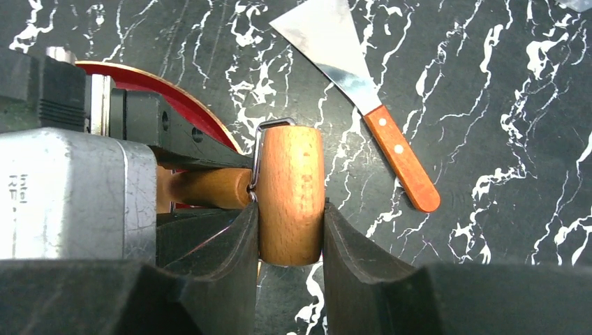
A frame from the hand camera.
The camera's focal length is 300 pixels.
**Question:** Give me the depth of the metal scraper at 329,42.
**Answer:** 296 mm

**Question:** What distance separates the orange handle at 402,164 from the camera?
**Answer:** 293 mm

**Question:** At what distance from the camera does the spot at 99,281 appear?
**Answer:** 33 mm

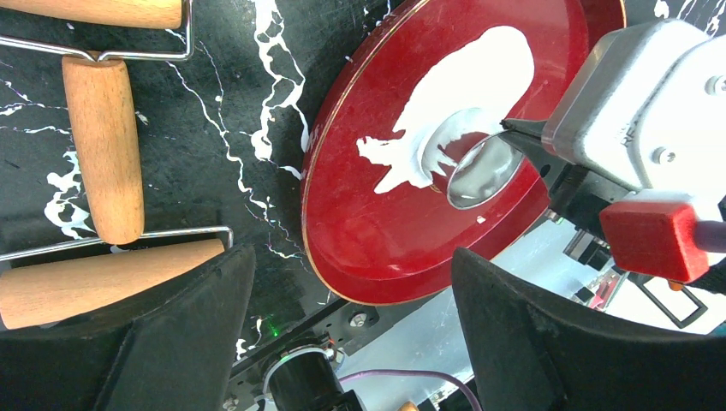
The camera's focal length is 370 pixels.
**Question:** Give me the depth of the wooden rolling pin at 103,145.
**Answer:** 155 mm

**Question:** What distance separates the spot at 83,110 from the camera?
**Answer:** 145 mm

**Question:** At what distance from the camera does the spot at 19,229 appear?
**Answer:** 182 mm

